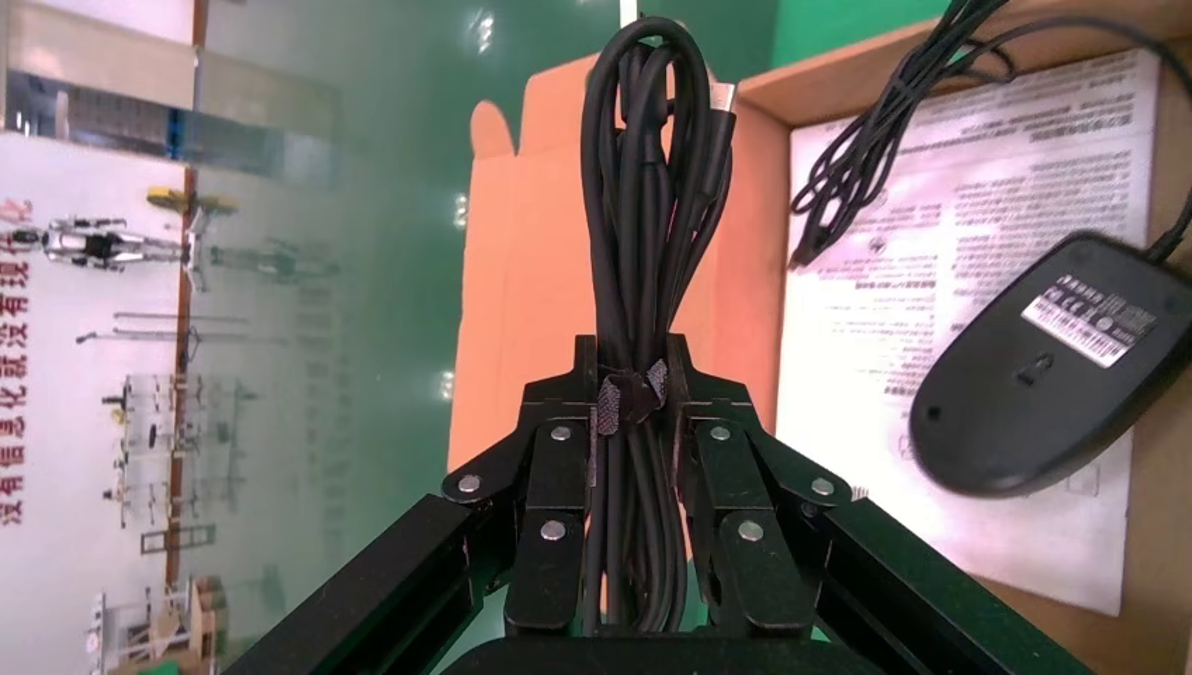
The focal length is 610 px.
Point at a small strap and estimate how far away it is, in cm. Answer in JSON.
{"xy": [631, 397], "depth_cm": 15.3}
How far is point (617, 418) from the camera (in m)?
0.153
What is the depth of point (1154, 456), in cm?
21.8
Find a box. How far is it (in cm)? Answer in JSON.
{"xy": [1111, 640], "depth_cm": 22.6}
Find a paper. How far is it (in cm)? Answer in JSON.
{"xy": [908, 296], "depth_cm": 28.3}
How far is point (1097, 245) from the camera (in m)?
0.221
